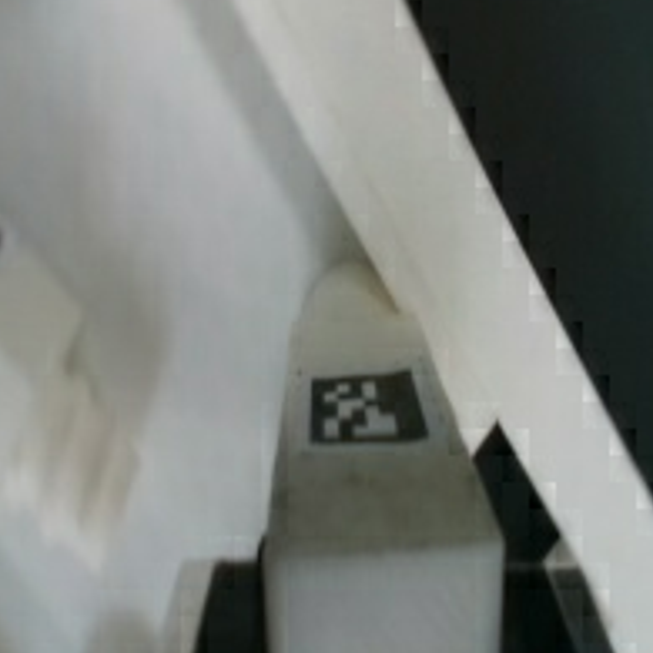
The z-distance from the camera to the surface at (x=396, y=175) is 118 millimeters.
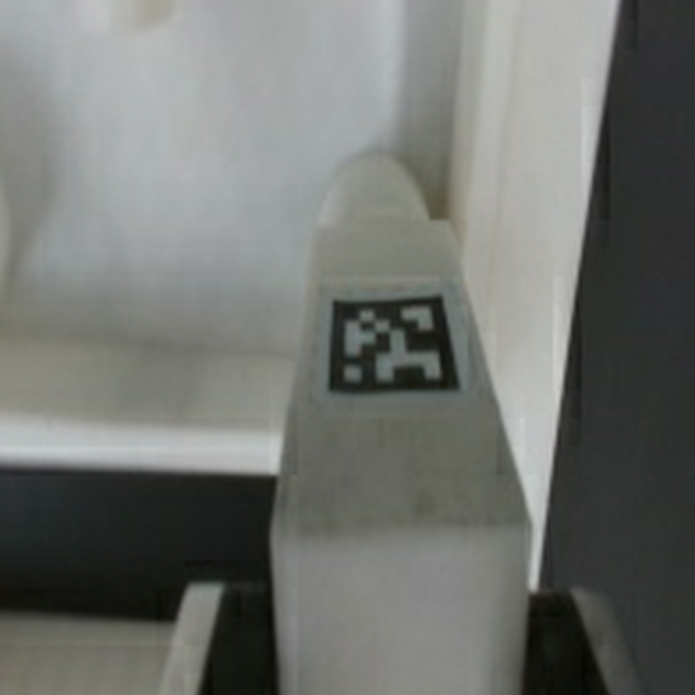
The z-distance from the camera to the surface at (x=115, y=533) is 180 millimeters.
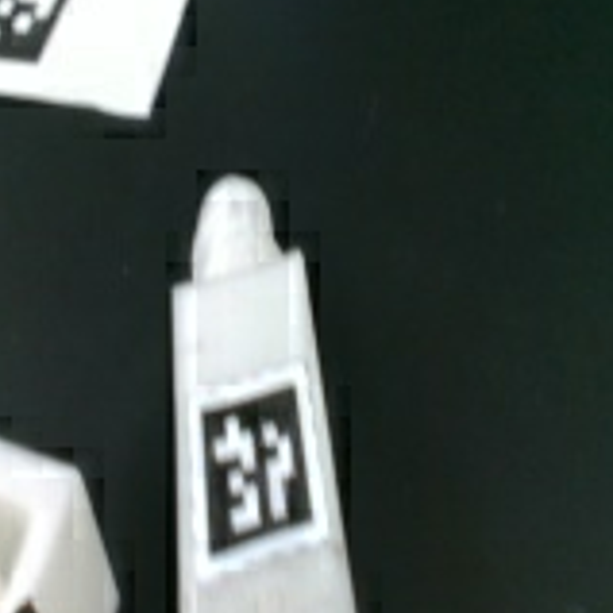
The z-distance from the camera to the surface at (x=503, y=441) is 154 millimeters.
